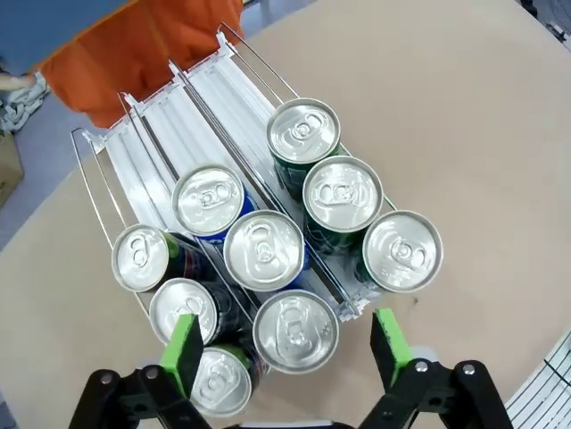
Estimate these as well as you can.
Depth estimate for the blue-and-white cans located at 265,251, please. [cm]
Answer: Approximately 19.8 cm
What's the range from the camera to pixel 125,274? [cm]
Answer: Approximately 22.4 cm
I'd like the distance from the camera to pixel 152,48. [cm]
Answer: Approximately 42.2 cm
